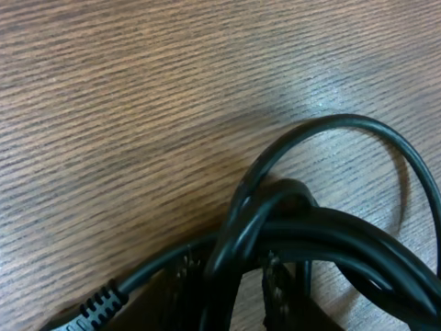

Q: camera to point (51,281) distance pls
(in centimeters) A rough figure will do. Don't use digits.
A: ten centimetres
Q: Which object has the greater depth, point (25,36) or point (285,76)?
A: point (285,76)
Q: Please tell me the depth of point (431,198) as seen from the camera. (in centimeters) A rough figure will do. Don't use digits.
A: fourteen centimetres
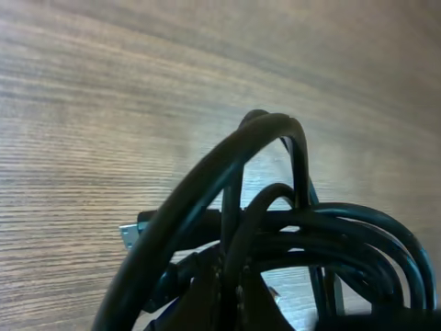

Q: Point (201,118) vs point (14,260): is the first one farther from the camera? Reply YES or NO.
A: YES
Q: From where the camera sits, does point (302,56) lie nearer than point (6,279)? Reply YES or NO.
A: NO
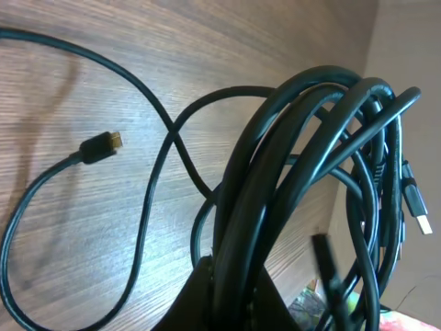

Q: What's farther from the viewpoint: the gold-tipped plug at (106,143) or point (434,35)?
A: point (434,35)
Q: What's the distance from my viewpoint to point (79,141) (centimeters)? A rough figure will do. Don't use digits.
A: twenty-two centimetres
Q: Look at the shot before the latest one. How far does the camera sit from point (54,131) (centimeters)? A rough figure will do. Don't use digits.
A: eighteen centimetres
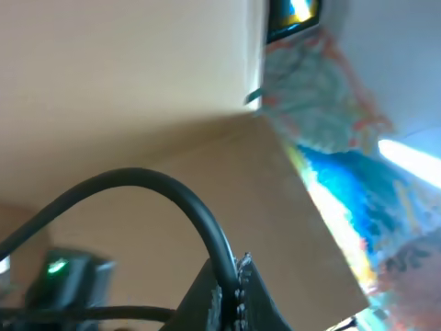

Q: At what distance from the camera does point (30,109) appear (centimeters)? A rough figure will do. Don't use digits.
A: fifty-five centimetres
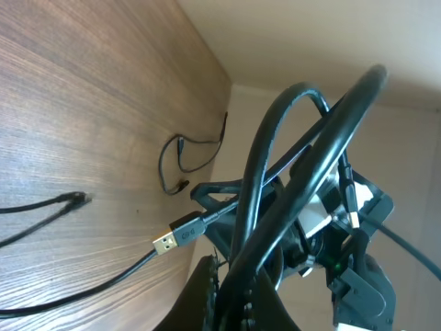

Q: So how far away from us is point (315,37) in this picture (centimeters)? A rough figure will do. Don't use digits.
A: sixty-two centimetres
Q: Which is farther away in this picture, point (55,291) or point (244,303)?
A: point (55,291)
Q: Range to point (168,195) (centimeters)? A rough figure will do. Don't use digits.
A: seventy-five centimetres
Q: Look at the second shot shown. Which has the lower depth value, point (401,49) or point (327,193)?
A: point (327,193)
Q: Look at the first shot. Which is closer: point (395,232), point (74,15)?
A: point (74,15)
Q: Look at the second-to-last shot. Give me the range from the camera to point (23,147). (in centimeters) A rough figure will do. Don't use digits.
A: sixty-four centimetres
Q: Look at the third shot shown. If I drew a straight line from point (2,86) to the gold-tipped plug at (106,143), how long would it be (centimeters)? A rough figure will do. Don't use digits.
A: seven centimetres
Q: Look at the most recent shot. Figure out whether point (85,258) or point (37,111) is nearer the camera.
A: point (37,111)
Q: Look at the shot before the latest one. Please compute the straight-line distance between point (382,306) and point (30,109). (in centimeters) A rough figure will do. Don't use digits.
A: two hundred thirty centimetres
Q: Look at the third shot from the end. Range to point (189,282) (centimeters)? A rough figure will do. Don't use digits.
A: seven centimetres
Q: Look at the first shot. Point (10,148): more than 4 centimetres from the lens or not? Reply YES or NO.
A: YES
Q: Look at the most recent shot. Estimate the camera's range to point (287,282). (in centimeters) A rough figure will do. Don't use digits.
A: ninety centimetres
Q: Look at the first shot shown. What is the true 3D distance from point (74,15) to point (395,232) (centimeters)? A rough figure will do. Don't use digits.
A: sixteen centimetres
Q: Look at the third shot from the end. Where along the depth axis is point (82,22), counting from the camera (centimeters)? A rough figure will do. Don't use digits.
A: twenty centimetres
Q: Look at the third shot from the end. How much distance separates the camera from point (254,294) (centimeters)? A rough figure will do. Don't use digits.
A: seven centimetres
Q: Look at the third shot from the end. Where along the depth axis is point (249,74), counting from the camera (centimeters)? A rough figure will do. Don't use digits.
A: thirty-six centimetres
